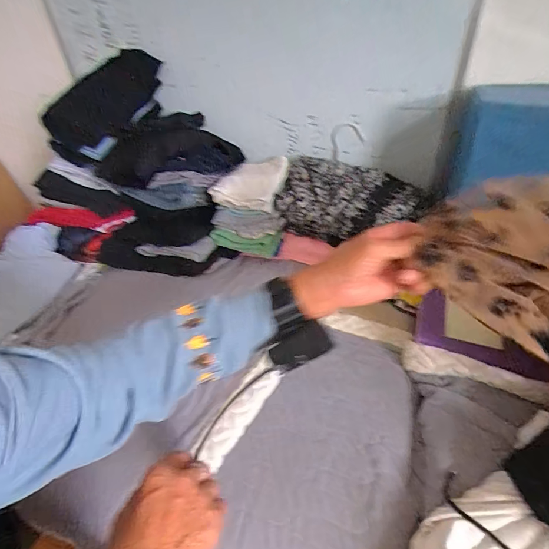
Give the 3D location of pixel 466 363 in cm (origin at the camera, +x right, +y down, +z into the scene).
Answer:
(26.8, 12.4, 47.3)

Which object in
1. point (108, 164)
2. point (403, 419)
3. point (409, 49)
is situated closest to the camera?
point (403, 419)

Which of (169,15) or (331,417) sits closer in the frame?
(331,417)

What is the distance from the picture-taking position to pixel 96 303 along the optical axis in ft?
2.33

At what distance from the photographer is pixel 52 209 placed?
0.83 meters

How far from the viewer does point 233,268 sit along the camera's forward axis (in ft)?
2.50

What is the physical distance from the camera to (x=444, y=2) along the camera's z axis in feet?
1.84

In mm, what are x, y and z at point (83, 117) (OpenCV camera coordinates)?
(-416, -342, 738)

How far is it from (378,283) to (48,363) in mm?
303

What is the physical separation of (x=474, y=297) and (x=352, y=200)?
1.206ft

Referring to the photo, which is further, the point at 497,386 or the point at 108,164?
the point at 108,164

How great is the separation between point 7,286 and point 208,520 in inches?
24.92

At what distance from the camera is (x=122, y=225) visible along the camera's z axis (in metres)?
0.81

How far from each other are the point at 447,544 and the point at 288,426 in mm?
210

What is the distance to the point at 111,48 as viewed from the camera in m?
0.89

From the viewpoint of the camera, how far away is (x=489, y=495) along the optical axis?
0.36 m

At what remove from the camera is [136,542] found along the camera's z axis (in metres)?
0.25

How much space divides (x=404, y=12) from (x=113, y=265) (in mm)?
762

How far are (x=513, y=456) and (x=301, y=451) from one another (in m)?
0.24

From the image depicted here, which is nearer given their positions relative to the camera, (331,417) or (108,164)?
(331,417)

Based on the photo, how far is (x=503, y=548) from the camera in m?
0.33

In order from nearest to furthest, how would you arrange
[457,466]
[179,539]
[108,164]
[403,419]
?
1. [179,539]
2. [457,466]
3. [403,419]
4. [108,164]

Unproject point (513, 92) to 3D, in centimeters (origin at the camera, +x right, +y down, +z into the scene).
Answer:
(35.9, -27.4, 50.9)
